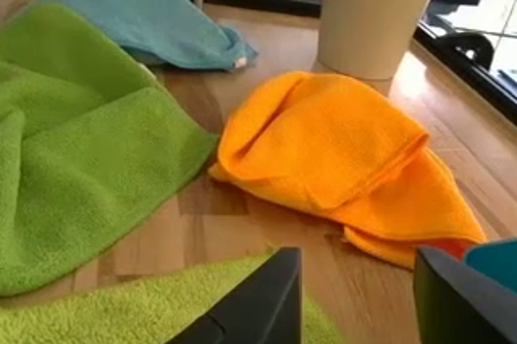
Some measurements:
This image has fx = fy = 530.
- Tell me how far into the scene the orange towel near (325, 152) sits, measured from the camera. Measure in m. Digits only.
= 0.367
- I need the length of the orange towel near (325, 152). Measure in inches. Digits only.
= 7.2
